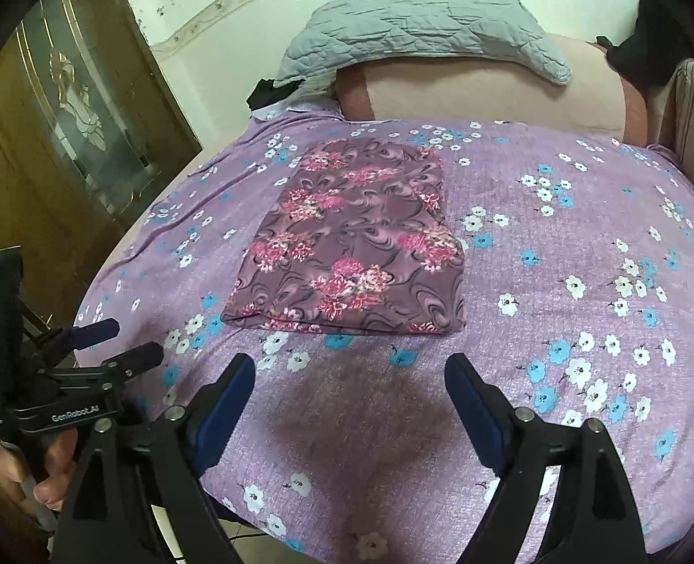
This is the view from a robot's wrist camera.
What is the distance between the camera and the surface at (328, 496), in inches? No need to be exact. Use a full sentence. Measured from the camera, the surface at (328, 496) is 6 in away.
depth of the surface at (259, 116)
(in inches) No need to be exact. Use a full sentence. The camera is separated from the surface at (259, 116) by 26 in.
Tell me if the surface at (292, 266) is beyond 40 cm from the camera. No.
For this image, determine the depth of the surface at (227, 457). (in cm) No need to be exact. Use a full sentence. Measured from the camera, the surface at (227, 457) is 19 cm away.
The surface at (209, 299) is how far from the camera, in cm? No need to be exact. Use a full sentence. Along the camera's viewing axis, the surface at (209, 299) is 31 cm out.
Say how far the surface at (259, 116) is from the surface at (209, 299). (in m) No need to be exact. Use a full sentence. The segment joining the surface at (259, 116) and the surface at (209, 299) has a length of 0.61 m.
